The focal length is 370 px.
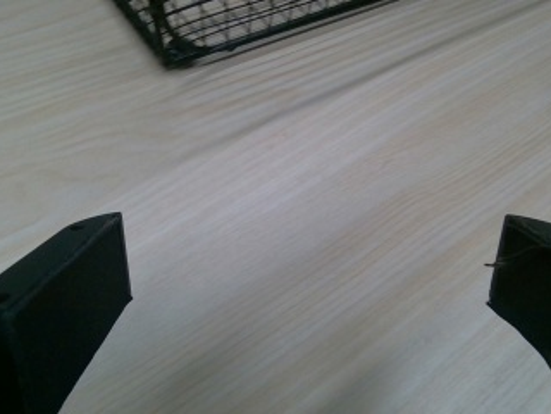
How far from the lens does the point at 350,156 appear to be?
6.76 inches

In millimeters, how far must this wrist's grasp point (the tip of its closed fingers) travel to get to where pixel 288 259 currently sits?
34

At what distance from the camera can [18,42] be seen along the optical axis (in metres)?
0.20

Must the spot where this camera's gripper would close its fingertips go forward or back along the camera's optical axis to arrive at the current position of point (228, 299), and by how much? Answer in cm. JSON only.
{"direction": "forward", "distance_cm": 2.0}

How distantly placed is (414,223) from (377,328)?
0.05 meters

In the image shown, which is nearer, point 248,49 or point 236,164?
point 236,164

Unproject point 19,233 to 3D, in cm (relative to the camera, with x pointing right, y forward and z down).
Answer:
(-9.6, 13.9, 1.0)

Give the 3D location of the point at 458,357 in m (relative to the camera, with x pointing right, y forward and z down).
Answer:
(0.063, 0.127, 0.052)

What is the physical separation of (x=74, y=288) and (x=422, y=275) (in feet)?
0.39

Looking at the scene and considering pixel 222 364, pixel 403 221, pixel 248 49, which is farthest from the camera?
pixel 248 49

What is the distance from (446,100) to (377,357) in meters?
0.14

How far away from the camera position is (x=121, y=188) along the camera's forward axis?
0.15 metres

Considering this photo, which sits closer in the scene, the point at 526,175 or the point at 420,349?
the point at 420,349

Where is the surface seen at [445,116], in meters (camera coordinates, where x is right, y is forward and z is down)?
(0.086, 0.189, -0.046)

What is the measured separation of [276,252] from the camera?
144mm

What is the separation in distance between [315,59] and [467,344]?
0.16m

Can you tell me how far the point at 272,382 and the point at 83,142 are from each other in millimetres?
128

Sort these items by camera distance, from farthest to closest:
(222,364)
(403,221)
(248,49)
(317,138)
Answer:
(248,49) → (317,138) → (403,221) → (222,364)

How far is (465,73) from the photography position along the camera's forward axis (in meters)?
0.21

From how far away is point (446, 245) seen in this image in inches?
5.89

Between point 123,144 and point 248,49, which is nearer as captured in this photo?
point 123,144

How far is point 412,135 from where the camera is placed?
181mm

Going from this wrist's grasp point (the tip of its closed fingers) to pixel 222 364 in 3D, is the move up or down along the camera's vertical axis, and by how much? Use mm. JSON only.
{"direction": "down", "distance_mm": 45}

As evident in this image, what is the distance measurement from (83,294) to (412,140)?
158 millimetres

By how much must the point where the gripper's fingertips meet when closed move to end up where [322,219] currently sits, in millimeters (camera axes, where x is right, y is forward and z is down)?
(9, 41, -1)

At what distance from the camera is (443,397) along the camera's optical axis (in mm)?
121

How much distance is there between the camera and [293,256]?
0.472ft
